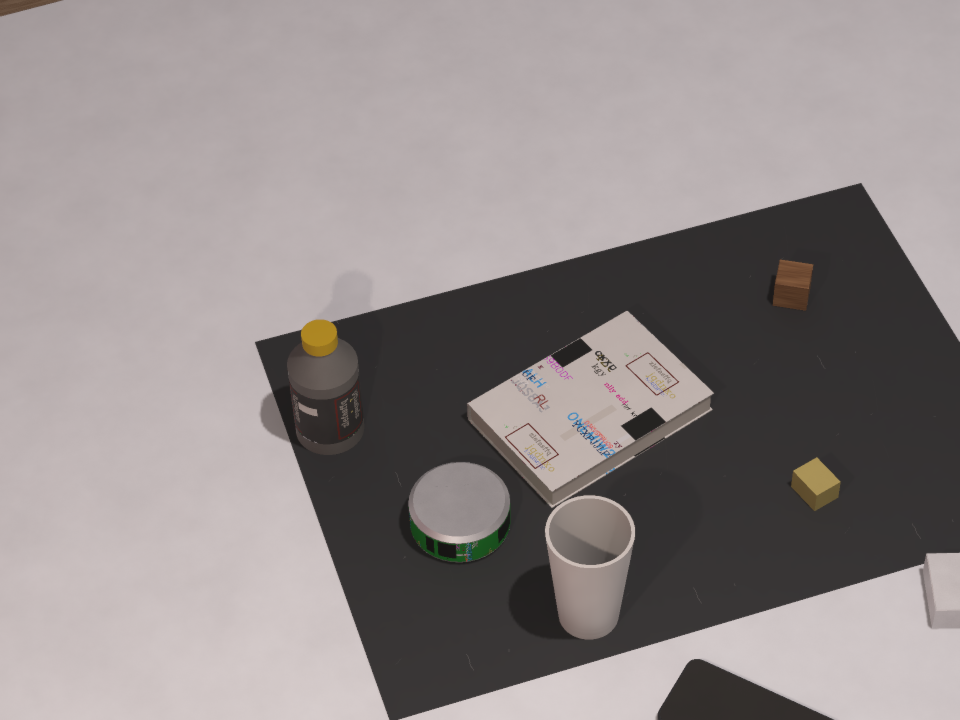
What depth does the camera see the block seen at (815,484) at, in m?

1.97 m

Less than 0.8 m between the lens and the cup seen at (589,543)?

no

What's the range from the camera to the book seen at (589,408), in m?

2.02 m

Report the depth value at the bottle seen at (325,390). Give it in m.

1.96 m

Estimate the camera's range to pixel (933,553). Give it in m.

1.91 m

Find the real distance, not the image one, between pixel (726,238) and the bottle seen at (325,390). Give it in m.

0.44 m

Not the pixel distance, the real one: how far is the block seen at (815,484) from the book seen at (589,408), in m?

0.21 m

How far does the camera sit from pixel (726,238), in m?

2.18 m

